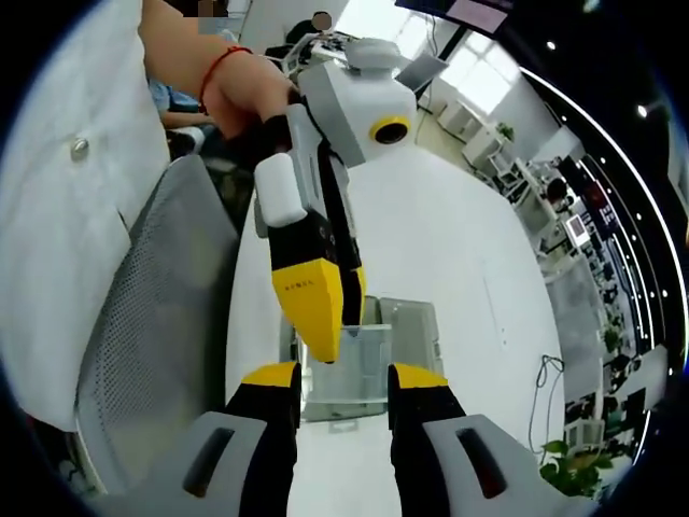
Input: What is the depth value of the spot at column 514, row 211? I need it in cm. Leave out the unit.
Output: 95.0
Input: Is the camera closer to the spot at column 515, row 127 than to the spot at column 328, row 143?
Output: nope
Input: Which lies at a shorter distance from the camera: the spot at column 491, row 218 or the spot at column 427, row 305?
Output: spot at column 427, row 305
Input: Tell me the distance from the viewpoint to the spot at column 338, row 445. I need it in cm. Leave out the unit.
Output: 23.0
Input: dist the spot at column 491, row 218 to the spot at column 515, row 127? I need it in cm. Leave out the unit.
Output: 534.3
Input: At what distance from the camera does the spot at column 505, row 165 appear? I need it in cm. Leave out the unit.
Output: 252.3
